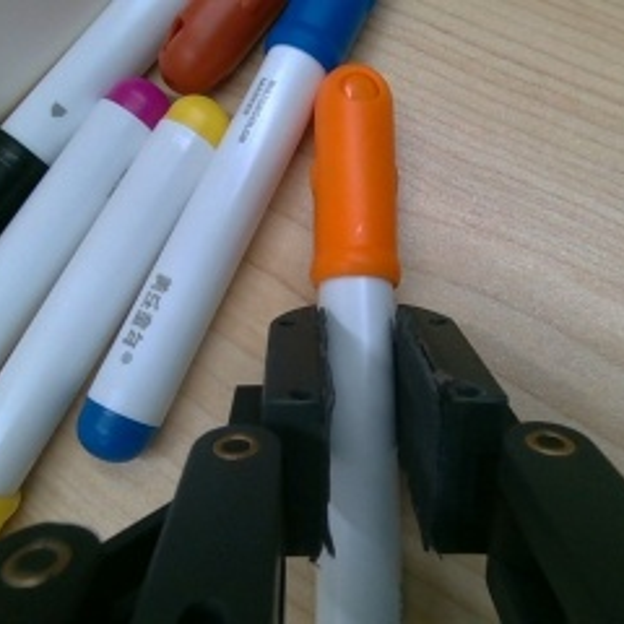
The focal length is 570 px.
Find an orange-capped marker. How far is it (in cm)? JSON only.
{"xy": [352, 113], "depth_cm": 9.4}
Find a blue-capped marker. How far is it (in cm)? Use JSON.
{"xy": [193, 276], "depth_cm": 11.1}
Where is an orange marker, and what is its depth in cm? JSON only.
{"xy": [357, 266], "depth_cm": 9.0}
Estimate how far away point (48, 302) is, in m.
0.11
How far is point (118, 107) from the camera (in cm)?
11.9
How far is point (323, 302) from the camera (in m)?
0.09
